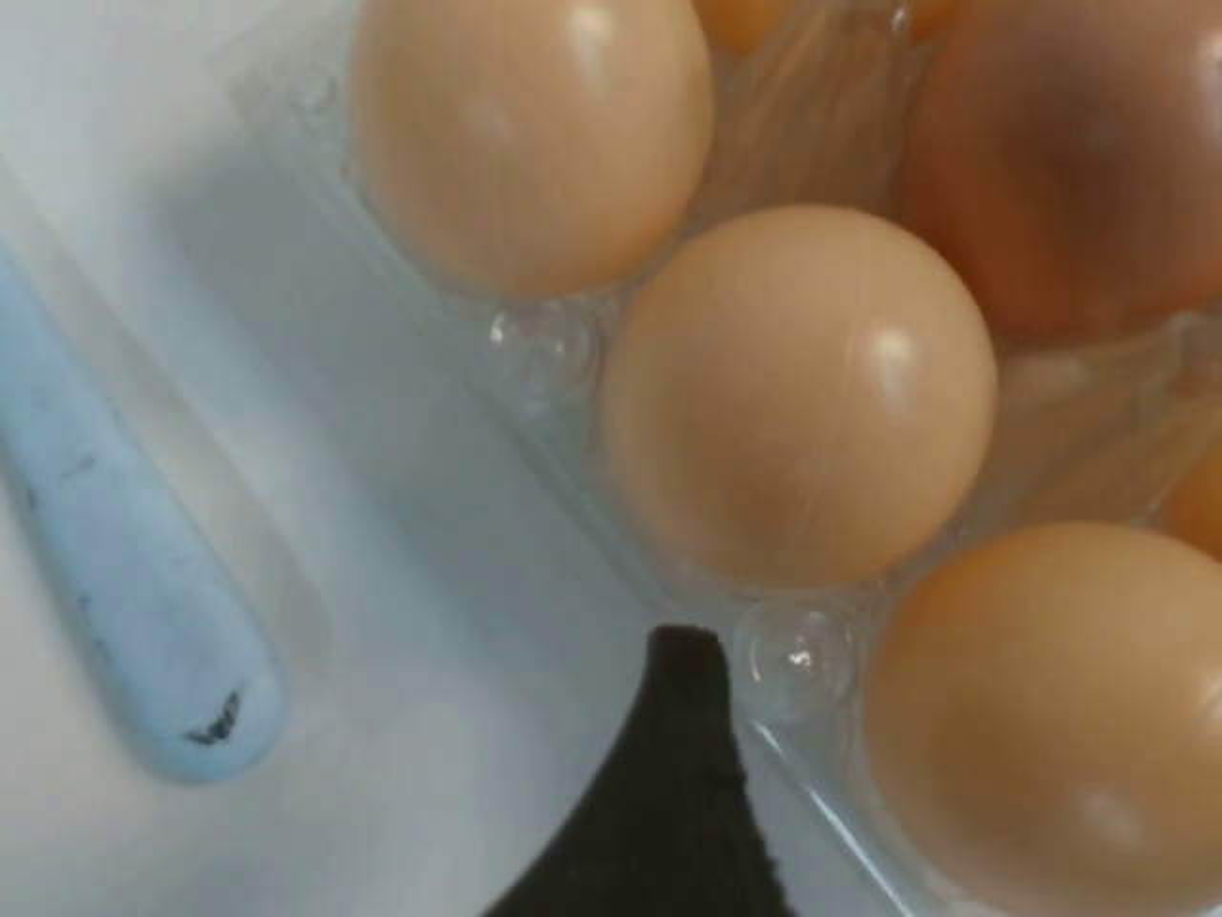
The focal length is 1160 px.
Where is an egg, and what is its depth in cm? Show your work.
Location: (799, 396)
Endpoints: (738, 582), (860, 214)
Apparent size = sqrt((860 - 738)^2 + (582 - 214)^2) = 388 px
Real size ≈ 4.5 cm
Distance from the camera = focal length * real size / apparent size = 1160 * 4.5 / 388 = 13.5 cm
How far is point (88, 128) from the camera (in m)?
0.200
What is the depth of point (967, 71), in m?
0.133
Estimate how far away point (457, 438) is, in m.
0.189
